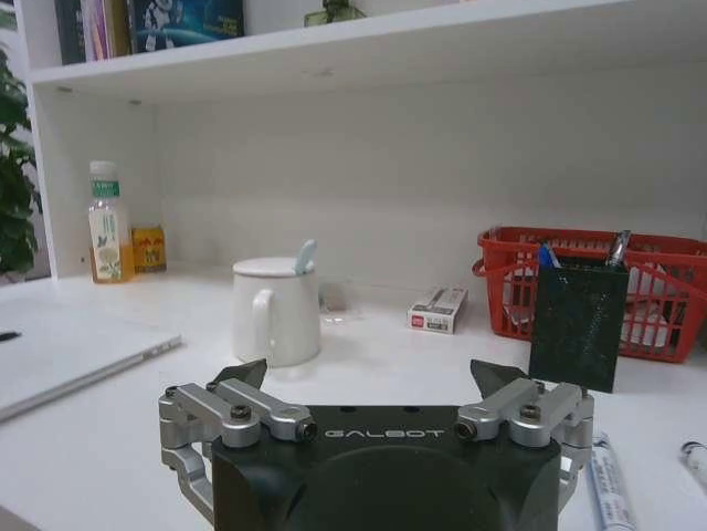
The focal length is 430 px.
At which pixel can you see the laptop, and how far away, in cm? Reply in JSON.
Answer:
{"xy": [66, 354], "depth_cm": 42.1}

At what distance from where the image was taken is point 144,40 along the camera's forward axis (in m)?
0.66

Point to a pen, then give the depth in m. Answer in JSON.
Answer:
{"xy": [608, 487], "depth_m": 0.246}

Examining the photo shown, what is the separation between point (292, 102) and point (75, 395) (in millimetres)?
583

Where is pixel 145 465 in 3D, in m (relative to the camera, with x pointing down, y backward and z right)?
(0.128, -0.278, -0.131)

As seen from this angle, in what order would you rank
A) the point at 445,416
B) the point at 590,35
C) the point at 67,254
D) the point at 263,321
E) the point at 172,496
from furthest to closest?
the point at 67,254
the point at 590,35
the point at 263,321
the point at 172,496
the point at 445,416

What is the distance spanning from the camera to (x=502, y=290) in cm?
49.8

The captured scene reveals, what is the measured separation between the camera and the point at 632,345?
454 millimetres

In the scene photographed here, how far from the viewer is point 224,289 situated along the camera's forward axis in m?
0.71

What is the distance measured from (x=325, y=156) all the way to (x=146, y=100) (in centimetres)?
38.7

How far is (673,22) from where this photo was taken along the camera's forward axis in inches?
15.54

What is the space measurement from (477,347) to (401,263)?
0.883 feet

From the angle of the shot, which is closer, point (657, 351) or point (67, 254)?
point (657, 351)

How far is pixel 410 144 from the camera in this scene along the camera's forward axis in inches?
26.97

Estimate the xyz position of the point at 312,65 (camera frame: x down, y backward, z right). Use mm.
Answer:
(-267, -566, -47)

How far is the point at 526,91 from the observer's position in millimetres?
599

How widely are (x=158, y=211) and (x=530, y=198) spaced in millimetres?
756

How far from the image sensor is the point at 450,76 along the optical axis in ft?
1.99

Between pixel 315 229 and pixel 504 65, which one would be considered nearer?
pixel 504 65
